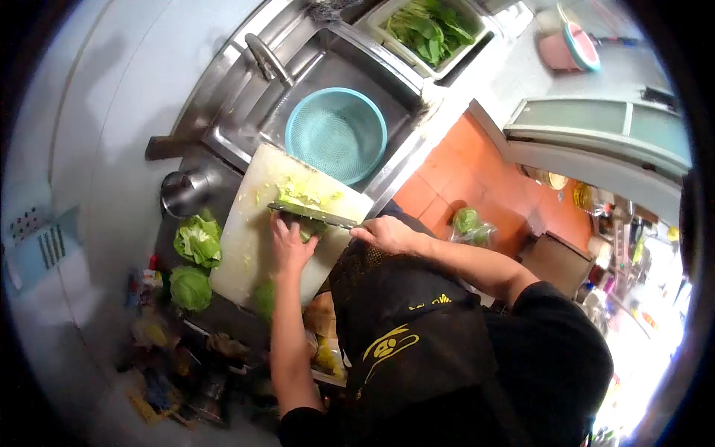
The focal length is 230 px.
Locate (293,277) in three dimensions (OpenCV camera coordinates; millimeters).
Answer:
(-123, 112, 477)

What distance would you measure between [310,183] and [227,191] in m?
0.240

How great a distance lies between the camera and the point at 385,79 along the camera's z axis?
0.650m

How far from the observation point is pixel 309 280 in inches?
25.48

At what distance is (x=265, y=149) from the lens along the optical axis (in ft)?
1.727

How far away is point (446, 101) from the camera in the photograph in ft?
1.724

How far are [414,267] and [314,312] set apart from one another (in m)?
0.793

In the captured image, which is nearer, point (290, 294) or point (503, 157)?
point (290, 294)

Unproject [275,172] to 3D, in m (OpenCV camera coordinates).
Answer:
(-0.189, -0.136, 0.547)

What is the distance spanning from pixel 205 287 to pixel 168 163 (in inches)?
14.45

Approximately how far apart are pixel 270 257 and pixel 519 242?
1770mm

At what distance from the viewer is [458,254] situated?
0.394m

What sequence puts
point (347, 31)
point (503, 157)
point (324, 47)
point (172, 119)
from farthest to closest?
1. point (503, 157)
2. point (324, 47)
3. point (347, 31)
4. point (172, 119)

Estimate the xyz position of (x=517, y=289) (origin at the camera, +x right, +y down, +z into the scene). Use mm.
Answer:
(287, 108, 305)

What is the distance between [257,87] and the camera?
1.571ft

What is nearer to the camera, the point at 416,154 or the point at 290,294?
the point at 290,294

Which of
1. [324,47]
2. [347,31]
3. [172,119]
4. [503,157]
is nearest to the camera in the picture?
[172,119]

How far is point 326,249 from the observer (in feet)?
2.046

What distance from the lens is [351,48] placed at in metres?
0.597

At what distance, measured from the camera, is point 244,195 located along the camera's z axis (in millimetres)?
548

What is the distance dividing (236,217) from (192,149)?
0.233 meters

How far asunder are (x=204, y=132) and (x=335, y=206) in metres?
0.406

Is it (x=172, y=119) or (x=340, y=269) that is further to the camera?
(x=340, y=269)
